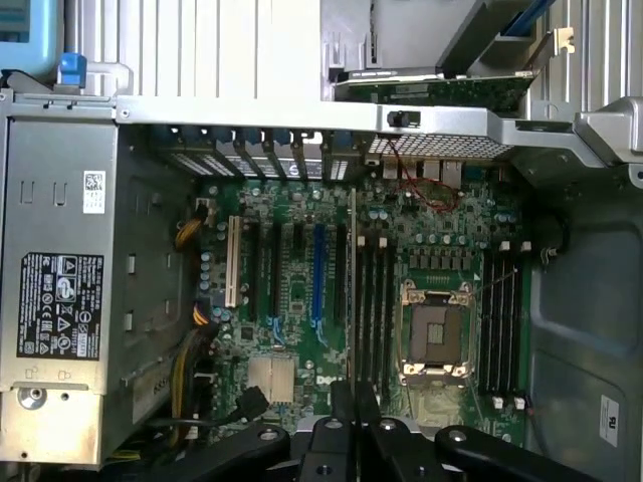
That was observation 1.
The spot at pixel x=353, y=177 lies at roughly 379 millimeters from the camera.
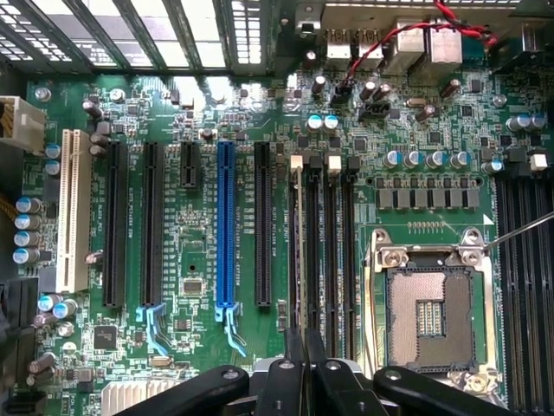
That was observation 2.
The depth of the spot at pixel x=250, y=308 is 192 millimeters.
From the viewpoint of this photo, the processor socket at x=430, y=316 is 194 millimeters away.
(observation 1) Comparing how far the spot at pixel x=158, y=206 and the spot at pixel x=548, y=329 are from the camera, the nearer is the spot at pixel x=158, y=206.
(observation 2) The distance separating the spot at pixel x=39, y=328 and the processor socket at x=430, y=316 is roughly 218 millimeters.
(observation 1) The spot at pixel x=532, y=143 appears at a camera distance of 250 millimeters.
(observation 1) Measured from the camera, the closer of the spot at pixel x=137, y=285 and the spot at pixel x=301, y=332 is the spot at pixel x=137, y=285.
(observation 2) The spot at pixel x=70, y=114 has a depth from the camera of 195 millimeters.
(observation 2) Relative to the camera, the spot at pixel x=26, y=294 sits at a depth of 177 millimeters.
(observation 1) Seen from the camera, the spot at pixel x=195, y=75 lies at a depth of 405 millimeters.
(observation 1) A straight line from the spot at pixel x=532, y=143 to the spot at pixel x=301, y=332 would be 254 millimeters long.
